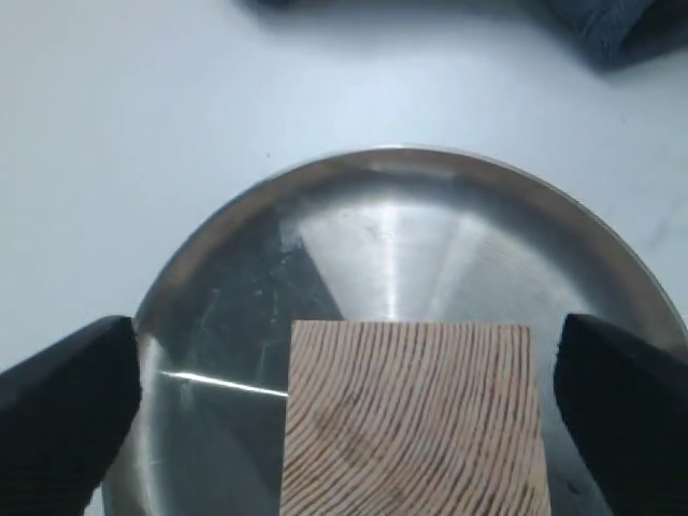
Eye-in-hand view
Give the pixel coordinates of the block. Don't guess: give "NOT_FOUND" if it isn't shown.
(414, 420)
